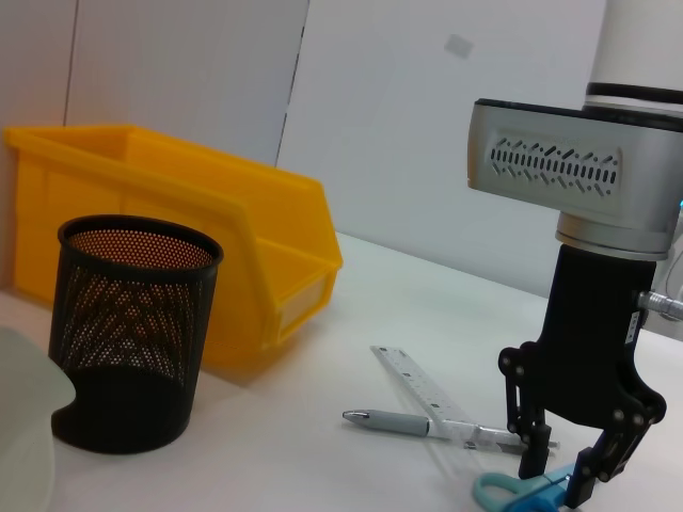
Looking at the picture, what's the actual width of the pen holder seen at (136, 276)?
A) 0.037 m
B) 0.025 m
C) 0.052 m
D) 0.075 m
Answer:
D) 0.075 m
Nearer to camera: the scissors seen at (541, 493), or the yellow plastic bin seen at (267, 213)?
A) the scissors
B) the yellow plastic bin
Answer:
A) the scissors
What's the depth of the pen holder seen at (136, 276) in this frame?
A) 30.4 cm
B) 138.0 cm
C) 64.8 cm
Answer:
A) 30.4 cm
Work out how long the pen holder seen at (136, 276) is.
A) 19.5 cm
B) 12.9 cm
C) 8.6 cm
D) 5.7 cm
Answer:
B) 12.9 cm
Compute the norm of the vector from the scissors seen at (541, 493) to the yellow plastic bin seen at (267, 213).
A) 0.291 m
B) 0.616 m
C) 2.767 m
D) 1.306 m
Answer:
A) 0.291 m
